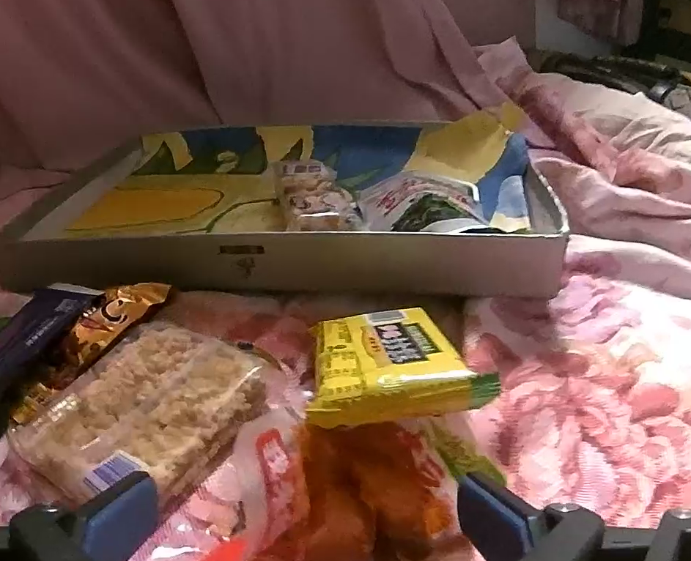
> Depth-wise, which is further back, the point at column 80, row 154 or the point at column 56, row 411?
The point at column 80, row 154.
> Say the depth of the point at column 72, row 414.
19.8 cm.
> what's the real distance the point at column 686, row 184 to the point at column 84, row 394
41.3 cm.
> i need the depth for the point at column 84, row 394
20.9 cm.
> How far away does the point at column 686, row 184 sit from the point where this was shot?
35.1 cm.
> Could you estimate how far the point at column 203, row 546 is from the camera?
16.7 cm.
